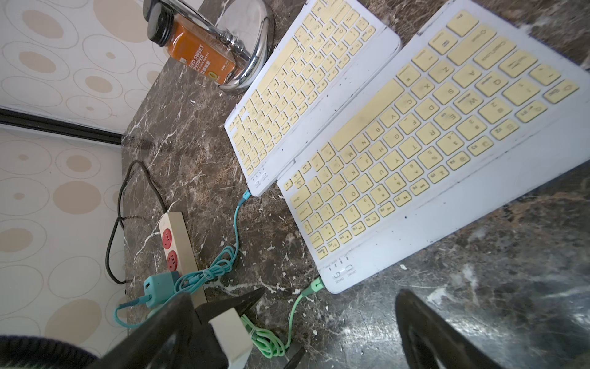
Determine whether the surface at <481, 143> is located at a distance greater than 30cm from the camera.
Nope.
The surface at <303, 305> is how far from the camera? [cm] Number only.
24.7
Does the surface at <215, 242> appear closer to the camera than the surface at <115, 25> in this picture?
Yep.
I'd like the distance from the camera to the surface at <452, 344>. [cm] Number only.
6.4
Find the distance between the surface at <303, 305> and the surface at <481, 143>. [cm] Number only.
22.9
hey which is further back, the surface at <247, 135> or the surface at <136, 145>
surface at <136, 145>
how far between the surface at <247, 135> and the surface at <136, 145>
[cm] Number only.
53.5
